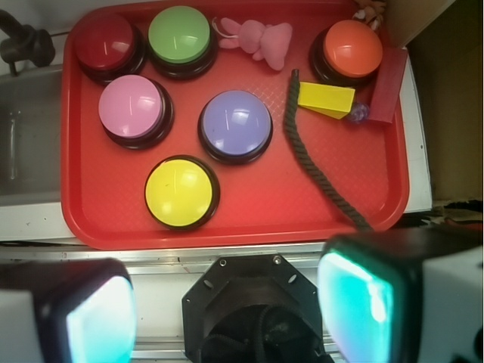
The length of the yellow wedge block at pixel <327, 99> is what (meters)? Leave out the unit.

0.063

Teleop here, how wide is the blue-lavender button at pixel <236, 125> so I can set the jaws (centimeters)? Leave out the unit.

8.1

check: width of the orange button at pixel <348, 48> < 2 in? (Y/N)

N

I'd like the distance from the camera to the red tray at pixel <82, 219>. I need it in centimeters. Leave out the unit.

29.9

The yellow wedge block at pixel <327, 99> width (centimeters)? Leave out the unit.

3.5

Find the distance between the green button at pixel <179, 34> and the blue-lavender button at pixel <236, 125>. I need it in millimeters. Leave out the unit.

125

